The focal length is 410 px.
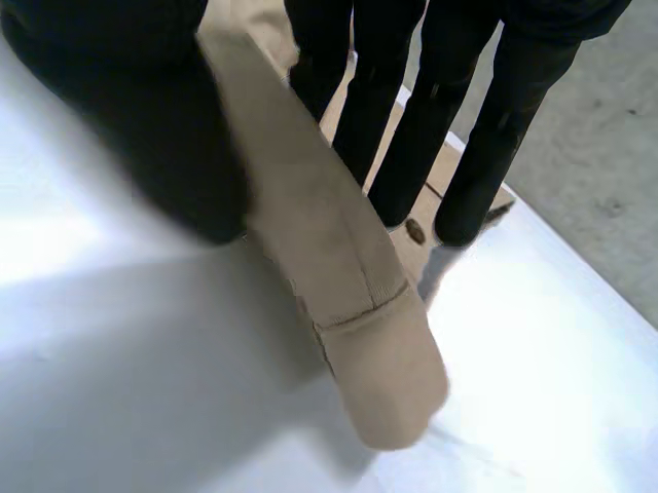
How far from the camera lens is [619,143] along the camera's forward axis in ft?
1.71

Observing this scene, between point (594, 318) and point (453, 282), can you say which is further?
point (594, 318)

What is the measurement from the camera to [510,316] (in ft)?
0.94

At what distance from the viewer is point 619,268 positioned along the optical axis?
53.9cm

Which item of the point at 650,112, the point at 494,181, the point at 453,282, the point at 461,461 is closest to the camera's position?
the point at 494,181

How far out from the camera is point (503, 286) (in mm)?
316

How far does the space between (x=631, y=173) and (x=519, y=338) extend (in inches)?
15.45

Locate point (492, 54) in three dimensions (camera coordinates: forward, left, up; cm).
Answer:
(60.0, -25.0, 28.1)

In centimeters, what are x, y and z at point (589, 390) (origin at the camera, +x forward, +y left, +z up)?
(27.8, -18.3, -10.3)

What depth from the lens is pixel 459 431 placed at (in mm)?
179

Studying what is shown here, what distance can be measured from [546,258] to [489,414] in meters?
0.31

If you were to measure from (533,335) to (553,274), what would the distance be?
6.44 inches

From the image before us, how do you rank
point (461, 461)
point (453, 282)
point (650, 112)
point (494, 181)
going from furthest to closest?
point (650, 112), point (453, 282), point (461, 461), point (494, 181)

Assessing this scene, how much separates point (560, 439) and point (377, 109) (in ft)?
0.67

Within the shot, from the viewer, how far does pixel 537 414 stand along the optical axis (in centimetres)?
22.2

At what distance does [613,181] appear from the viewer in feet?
1.74

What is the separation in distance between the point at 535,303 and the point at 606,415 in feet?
0.30

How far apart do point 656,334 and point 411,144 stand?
558 mm

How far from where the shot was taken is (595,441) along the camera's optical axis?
23.7 cm

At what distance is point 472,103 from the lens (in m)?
0.63

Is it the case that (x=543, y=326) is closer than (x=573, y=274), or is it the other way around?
(x=543, y=326)

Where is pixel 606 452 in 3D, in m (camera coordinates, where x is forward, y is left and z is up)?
(0.235, -0.164, -0.123)

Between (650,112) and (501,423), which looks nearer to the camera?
(501,423)
